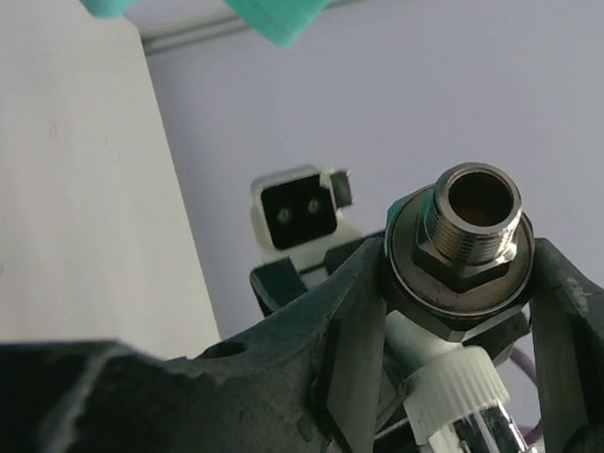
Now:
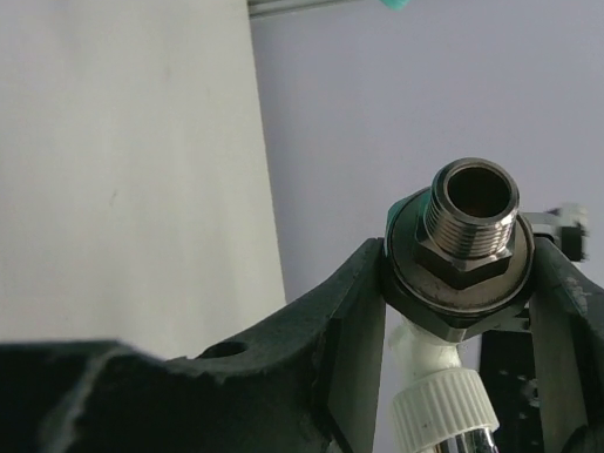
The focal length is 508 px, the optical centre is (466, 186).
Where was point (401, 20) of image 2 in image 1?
[310, 43]
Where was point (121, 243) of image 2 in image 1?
[15, 323]
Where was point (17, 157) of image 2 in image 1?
out of view
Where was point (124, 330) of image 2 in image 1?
hidden
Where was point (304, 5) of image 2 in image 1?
[205, 37]
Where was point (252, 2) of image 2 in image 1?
[148, 40]
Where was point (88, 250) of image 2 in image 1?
out of view
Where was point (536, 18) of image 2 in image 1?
[446, 28]
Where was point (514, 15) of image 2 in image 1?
[424, 27]
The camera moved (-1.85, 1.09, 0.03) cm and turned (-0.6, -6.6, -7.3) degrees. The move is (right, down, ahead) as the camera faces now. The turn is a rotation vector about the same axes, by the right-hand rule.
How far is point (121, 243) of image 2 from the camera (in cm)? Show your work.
Match in image 1: (15, 323)
Lens distortion: too large to triangulate
Estimated depth ≈ 42.7 cm
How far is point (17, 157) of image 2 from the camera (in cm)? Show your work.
Match in image 1: out of view, so can't triangulate
Estimated depth ≈ 33.9 cm
